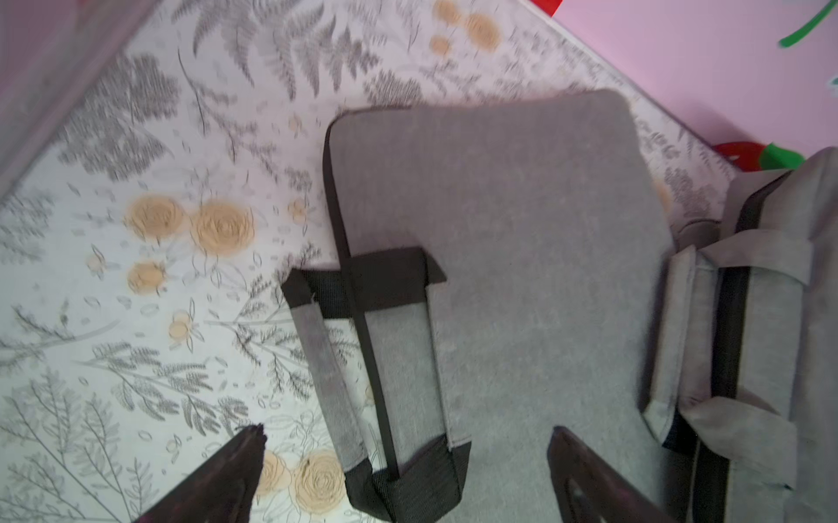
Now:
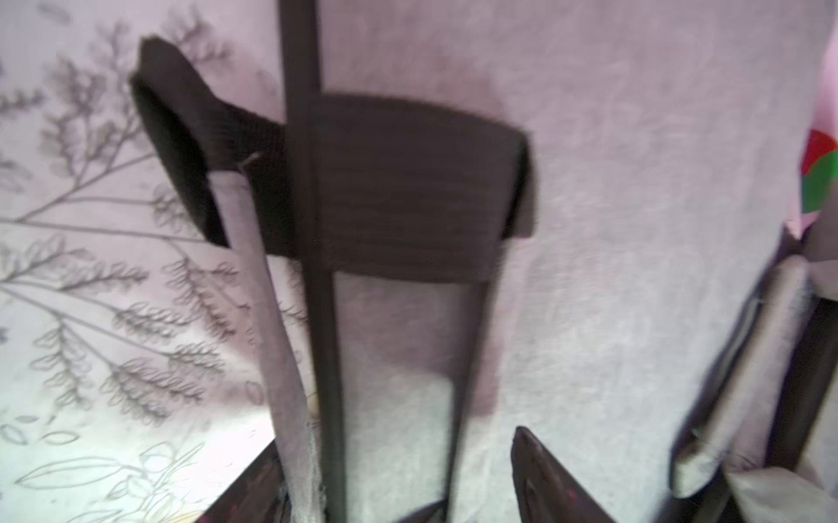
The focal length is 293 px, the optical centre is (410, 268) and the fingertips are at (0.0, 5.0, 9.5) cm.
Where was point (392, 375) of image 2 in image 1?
[396, 355]
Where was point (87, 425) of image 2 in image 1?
[282, 400]
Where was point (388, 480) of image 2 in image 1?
[409, 416]
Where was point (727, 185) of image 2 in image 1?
[576, 225]
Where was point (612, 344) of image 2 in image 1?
[530, 329]
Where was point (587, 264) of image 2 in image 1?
[488, 287]
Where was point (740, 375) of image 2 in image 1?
[662, 336]
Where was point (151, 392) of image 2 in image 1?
[303, 385]
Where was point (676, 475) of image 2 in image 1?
[648, 425]
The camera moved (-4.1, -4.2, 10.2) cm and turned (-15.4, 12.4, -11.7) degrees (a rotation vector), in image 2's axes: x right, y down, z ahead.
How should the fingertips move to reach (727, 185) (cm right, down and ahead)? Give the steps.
Same point in image 1: (576, 225)
Lens distortion: small
With the camera's turn undone = (576, 225) rotated by (15.4, -12.4, 11.7) degrees = (520, 176)
Parallax in x = 520 − 727 = -207 px
Pixels from centre = 520 − 410 = 110 px
Depth = (focal length × move right − pixels from centre × move ahead) ÷ parallax = (293 × (-4.1) − 110 × 10.2) ÷ (-207) = (-1201.3 − 1122) ÷ (-207) = -2323.3 ÷ (-207) = 11.2 cm
Right of the camera ≈ 12.2 cm
Down from the camera ≈ -3.0 cm
From the fingertips = (right, down, depth) − fingertips = (12.2, -3.0, 11.2) − (0.0, 5.0, 9.5) = (12.2, -8.0, 1.7) cm
Is that point where the fingertips would close? no
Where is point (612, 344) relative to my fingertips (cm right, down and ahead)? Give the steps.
Same point in image 1: (530, 329)
Lens distortion: small
With the camera's turn undone = (530, 329) rotated by (15.4, -12.4, 11.7) degrees = (453, 263)
Parallax in x = 453 − 612 = -159 px
Pixels from centre = 453 − 410 = 43 px
Depth = (focal length × move right − pixels from centre × move ahead) ÷ parallax = (293 × (-4.1) − 43 × 10.2) ÷ (-159) = (-1201.3 − 438.6) ÷ (-159) = -1639.9 ÷ (-159) = 10.3 cm
Right of the camera ≈ 7.1 cm
Down from the camera ≈ 2.5 cm
From the fingertips = (right, down, depth) − fingertips = (7.1, 2.5, 10.3) − (0.0, 5.0, 9.5) = (7.1, -2.5, 0.8) cm
Is that point where the fingertips would close? no
